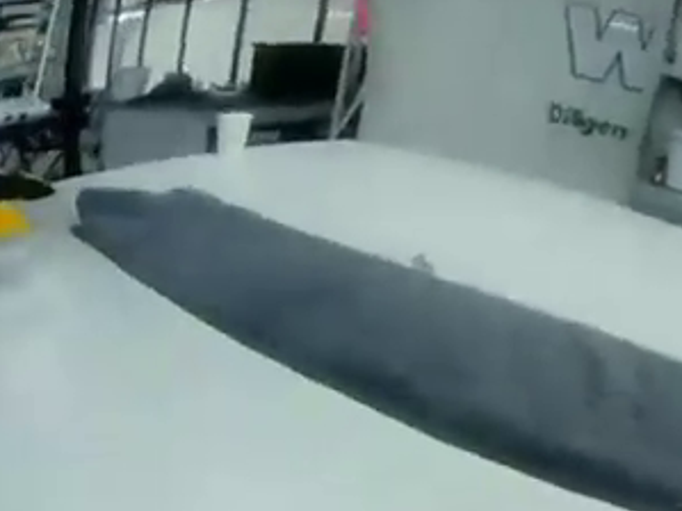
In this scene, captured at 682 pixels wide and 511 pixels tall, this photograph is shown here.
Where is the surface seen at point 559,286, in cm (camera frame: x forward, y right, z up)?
(43.9, 21.4, -2.8)

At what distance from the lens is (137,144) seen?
2.65 metres

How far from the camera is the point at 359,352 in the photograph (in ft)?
0.93

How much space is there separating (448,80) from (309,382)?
9.127 ft

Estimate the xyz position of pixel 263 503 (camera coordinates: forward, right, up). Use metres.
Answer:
(0.187, -0.039, -0.103)

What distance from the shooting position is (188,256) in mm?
407

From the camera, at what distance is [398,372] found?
0.27 m

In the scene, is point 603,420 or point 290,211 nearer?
point 603,420

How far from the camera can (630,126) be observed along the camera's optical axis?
2.22 meters

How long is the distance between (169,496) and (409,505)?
0.11 metres

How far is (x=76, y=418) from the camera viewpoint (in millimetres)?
226

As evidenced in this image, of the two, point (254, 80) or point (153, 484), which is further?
point (254, 80)

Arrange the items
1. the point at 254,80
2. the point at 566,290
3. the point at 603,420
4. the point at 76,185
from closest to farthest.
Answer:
1. the point at 603,420
2. the point at 566,290
3. the point at 76,185
4. the point at 254,80

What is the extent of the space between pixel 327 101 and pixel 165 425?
121.37 inches

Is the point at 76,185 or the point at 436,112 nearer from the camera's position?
the point at 76,185

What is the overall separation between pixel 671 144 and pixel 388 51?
5.829ft

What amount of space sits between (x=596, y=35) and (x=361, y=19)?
4.432ft

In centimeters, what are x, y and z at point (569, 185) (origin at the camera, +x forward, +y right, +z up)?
(250.8, 126.8, 42.5)

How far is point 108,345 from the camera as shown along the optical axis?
0.29m

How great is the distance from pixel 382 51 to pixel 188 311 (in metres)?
2.89

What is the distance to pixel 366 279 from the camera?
38.8 centimetres

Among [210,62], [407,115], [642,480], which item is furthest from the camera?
[210,62]

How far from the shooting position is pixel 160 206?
52.8cm
